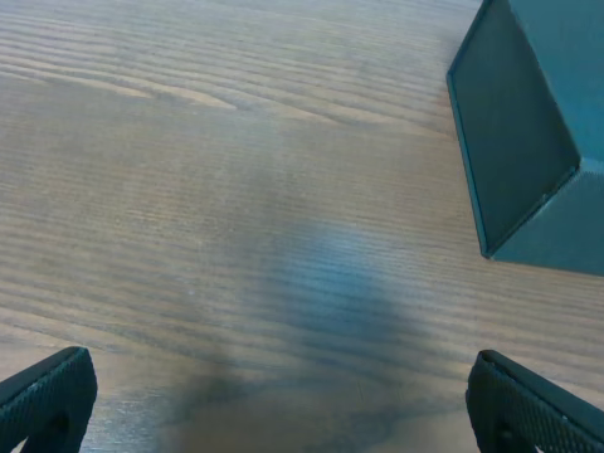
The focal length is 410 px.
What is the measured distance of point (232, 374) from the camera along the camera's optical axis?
188 mm

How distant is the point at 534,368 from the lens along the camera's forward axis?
0.213 m

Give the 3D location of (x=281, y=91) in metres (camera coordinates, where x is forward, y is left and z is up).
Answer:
(0.310, 0.016, 0.103)

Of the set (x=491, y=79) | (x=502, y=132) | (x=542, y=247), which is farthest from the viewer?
(x=491, y=79)

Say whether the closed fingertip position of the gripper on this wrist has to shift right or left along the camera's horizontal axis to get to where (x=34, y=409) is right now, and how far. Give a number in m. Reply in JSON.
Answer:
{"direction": "left", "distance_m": 0.043}

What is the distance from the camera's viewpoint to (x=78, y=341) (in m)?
0.185

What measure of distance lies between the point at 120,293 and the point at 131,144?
0.106 m

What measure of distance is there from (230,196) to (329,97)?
12.2cm

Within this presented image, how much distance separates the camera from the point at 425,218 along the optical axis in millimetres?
258

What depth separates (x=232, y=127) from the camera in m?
0.280

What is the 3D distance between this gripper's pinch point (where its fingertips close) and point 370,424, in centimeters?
11.2

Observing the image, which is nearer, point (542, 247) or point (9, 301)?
point (9, 301)

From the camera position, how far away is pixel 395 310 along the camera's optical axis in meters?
0.219

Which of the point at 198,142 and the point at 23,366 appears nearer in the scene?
the point at 23,366

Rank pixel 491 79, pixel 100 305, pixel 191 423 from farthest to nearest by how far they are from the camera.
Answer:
pixel 491 79, pixel 100 305, pixel 191 423

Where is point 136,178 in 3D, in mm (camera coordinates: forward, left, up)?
(244, 101, 30)

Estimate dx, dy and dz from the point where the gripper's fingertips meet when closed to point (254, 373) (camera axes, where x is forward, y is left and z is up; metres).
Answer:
(0.095, 0.016, -0.035)

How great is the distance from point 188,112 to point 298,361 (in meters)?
0.185

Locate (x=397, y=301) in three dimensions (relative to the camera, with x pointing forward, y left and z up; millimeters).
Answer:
(222, -51, -40)

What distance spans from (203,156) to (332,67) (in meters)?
0.144

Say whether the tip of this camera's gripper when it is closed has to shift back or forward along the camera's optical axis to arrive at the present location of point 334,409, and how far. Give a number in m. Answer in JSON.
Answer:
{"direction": "forward", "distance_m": 0.092}

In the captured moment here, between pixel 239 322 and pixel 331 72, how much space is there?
222 mm

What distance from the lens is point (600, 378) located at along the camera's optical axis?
0.215 meters

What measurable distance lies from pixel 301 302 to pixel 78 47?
0.874 ft

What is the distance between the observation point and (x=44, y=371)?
76mm

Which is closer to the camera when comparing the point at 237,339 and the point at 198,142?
the point at 237,339

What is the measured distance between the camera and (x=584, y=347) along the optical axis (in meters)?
0.224
